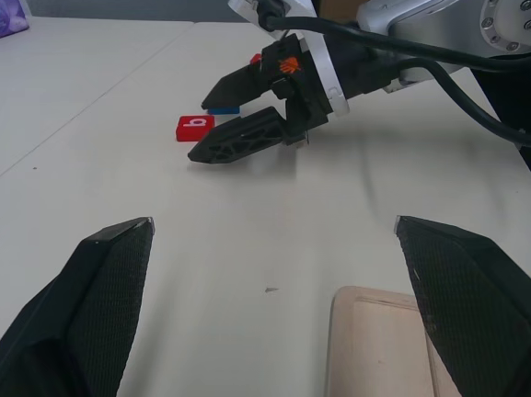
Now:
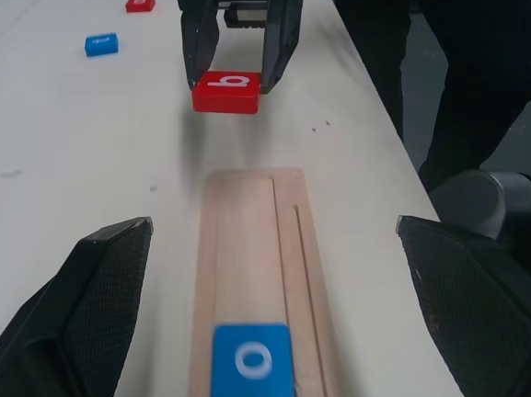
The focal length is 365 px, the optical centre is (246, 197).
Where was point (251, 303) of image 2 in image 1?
out of view
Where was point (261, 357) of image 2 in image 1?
out of view
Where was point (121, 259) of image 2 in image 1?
on the gripper
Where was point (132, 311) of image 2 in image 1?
on the gripper
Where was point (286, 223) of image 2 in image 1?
out of view
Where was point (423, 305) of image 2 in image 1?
on the gripper
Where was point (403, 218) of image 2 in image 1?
on the gripper
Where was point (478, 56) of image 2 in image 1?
out of view
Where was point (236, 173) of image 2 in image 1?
[400, 295]
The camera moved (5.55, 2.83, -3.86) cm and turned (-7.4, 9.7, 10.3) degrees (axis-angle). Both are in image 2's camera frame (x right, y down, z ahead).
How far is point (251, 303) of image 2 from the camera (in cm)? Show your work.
Same point in image 1: out of view, so can't triangulate
Depth by eye ≈ 16.5 cm
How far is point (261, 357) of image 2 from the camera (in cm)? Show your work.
Same point in image 1: out of view, so can't triangulate
Depth by eye ≈ 14.3 cm
